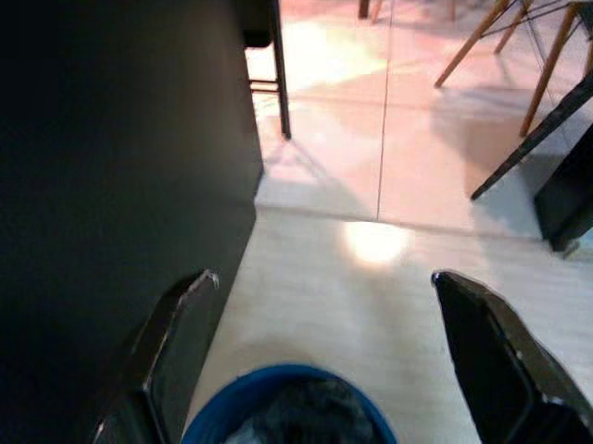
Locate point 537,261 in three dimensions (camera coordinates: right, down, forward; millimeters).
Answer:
(612, 102, 965)

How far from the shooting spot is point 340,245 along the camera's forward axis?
3.252 feet

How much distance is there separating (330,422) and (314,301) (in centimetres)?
36.0

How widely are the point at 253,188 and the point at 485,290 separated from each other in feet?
3.144

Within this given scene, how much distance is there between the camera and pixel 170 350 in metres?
0.078

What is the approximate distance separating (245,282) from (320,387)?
416mm

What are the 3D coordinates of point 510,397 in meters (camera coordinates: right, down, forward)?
(0.041, 0.034, 0.073)

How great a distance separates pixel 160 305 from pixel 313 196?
1.009 metres

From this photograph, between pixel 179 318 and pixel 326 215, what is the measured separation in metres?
0.973

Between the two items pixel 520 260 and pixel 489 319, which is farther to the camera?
pixel 520 260

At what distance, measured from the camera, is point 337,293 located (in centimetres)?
91.4

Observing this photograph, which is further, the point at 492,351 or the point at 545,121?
the point at 545,121

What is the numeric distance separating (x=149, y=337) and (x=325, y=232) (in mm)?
943

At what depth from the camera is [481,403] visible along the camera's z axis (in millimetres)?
82

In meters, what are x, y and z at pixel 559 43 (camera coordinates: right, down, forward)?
(0.743, -0.508, 1.077)

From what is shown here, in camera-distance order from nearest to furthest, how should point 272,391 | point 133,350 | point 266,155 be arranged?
point 133,350
point 272,391
point 266,155

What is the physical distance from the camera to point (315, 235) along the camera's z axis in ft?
3.317

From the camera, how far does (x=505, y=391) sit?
75 mm

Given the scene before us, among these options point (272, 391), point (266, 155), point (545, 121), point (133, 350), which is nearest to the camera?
point (133, 350)

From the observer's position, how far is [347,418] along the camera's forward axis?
0.553 metres

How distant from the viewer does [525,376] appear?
0.229 ft

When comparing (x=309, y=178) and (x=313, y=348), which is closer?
(x=313, y=348)

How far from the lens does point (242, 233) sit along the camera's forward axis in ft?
3.075
